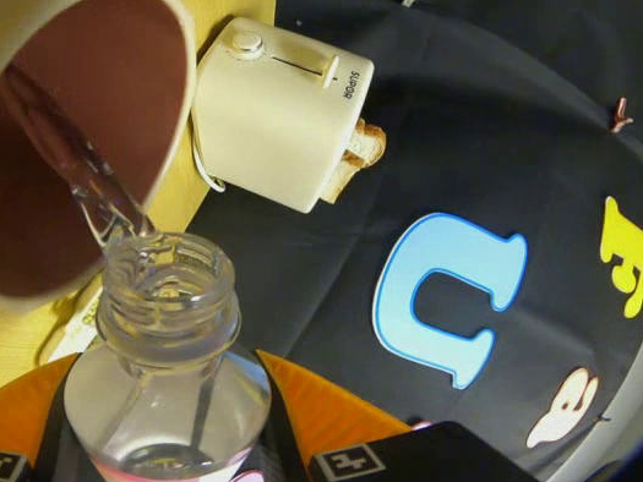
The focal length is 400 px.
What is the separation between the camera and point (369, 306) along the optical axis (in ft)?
2.05

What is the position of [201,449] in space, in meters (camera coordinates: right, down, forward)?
(-0.027, 0.069, 0.097)

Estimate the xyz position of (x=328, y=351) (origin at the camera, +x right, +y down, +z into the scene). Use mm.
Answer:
(21, 191, 593)

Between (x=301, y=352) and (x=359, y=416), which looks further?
(x=301, y=352)

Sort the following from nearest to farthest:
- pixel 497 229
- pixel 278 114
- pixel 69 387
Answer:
pixel 69 387 < pixel 278 114 < pixel 497 229

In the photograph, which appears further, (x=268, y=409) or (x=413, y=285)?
(x=413, y=285)

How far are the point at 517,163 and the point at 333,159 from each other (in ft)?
2.01

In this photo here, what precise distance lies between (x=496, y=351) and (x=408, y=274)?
0.25m

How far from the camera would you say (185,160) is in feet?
1.46

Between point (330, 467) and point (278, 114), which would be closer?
point (330, 467)

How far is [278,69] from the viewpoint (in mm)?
319

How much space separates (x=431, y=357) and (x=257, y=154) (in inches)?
18.53

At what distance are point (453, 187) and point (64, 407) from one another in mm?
729

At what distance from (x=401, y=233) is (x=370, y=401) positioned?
1.024 ft

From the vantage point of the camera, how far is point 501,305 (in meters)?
0.67

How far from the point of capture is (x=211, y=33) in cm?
33.3

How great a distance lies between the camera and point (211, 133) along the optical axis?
36.7cm

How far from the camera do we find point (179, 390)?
0.317 feet

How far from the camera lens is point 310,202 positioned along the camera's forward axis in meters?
0.44

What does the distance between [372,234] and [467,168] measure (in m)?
0.27

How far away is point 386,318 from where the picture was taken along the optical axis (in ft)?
2.04

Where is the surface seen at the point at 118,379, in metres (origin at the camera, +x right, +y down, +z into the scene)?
(-0.052, 0.046, 0.095)

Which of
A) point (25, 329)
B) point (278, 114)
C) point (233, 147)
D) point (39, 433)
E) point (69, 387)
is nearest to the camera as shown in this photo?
point (39, 433)
